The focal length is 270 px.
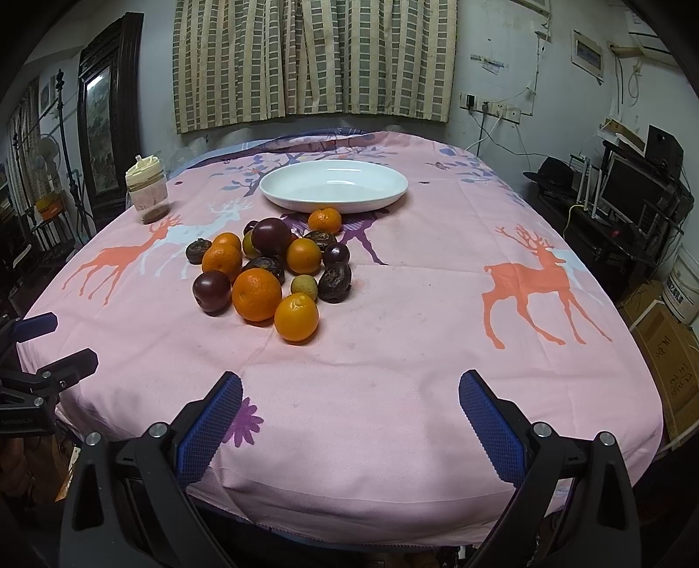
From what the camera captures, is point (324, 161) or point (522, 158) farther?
point (522, 158)

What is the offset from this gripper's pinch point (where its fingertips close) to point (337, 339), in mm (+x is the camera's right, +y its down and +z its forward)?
(-12, -3, 84)

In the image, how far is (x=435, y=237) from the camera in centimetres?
34.4

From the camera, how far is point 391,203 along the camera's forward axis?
42.5cm

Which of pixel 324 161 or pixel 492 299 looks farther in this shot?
pixel 324 161

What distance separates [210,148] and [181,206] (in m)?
1.127

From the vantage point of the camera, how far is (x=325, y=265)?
276 millimetres

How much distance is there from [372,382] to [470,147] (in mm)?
1379

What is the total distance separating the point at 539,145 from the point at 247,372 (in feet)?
5.374

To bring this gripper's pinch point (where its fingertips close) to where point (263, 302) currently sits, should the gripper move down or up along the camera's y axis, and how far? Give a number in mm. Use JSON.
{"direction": "up", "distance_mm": 33}

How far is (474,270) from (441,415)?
0.187m

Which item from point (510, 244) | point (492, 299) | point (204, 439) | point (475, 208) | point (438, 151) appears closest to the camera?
point (204, 439)

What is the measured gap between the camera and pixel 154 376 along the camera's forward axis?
0.162 m

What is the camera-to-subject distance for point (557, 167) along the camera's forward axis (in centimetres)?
89.8

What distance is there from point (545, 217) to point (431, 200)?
102.5 cm

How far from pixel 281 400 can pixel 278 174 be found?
17.66 inches

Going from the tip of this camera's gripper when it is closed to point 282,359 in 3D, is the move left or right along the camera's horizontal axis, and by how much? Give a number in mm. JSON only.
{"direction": "left", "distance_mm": 51}

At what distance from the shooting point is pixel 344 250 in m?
0.271

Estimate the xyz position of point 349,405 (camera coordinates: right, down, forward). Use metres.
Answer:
(-0.001, 0.067, 0.159)

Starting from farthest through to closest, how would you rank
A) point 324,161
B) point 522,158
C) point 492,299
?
point 522,158, point 324,161, point 492,299

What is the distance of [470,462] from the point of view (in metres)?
0.129

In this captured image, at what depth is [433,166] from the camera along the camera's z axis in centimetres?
63.3

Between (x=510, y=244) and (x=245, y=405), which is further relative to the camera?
(x=510, y=244)

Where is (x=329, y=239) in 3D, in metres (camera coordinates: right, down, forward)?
(-0.025, -0.067, 0.303)

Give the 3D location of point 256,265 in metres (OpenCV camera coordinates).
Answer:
(-0.095, -0.032, 0.257)

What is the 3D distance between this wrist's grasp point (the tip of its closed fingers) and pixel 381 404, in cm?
4.7

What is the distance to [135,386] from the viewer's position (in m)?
0.154
